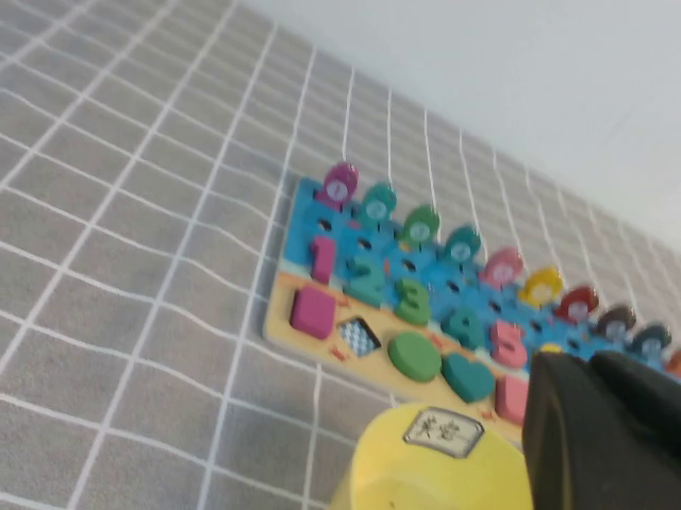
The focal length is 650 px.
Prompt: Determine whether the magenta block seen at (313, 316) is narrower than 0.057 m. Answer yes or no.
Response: Yes.

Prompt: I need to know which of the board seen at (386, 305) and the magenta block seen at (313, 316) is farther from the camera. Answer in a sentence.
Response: Of the board seen at (386, 305) and the magenta block seen at (313, 316), the camera is farther from the board.

